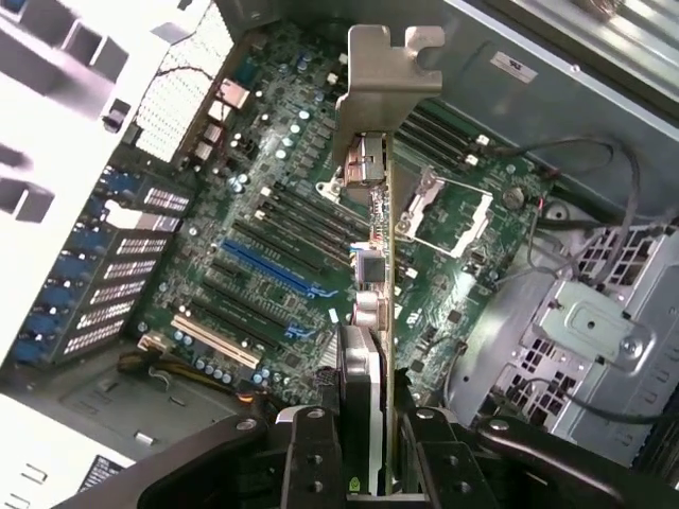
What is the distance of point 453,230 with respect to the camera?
39.0cm

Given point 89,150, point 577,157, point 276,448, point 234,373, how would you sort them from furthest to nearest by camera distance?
point 234,373
point 577,157
point 89,150
point 276,448

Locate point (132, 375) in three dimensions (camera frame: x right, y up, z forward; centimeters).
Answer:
(-16.5, -9.3, 33.1)

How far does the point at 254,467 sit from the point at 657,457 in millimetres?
363

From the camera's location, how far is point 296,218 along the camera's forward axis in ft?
1.258

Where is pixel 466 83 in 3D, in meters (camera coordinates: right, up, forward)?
(0.102, 0.141, 0.331)

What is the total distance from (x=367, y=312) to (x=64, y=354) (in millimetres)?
255

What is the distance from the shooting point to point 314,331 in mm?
383

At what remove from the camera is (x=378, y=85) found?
10.4 centimetres

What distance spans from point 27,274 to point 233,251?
0.539 feet

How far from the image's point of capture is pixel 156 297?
0.383 m

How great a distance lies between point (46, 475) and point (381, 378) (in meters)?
0.235

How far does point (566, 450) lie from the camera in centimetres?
9.0

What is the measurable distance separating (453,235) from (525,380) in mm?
149

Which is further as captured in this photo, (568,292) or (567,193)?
(567,193)

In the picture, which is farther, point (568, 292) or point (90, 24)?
point (90, 24)

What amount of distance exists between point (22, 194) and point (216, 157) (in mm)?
168

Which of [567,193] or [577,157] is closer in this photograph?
[577,157]

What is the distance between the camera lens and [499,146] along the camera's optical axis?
1.253 ft

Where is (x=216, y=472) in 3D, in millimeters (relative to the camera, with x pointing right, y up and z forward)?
(-26, -46, 90)

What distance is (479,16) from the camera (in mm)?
237

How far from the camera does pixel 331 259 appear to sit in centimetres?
38.4

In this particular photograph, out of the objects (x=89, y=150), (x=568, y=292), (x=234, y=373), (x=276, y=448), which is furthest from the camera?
(x=234, y=373)
